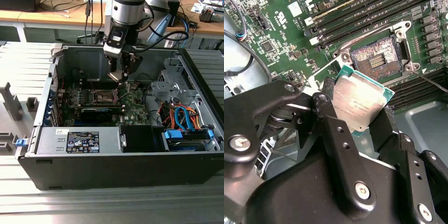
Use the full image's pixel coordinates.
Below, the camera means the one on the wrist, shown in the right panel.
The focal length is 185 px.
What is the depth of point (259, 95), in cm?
8.9
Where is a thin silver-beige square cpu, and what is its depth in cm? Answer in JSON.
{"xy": [360, 100], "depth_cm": 14.2}
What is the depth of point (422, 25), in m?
0.220
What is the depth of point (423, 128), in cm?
24.7
